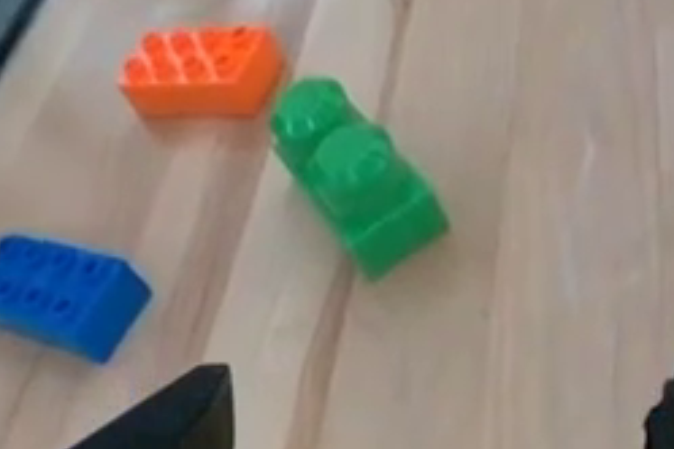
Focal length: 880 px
Which side of the blue block at pixel <60, 293> needs a block so the orange block at pixel <198, 71> can't slide sideways into it, left or right, from the camera's view?
=> right
From the camera's view, which way should the blue block at pixel <60, 293> not be slid if it is meant to get closer to the orange block at pixel <198, 71> sideways: right or left?
=> left
When handing tools across in bottom-to-top image order, which of the orange block at pixel <198, 71> or the blue block at pixel <60, 293> passes over last?
=> the orange block
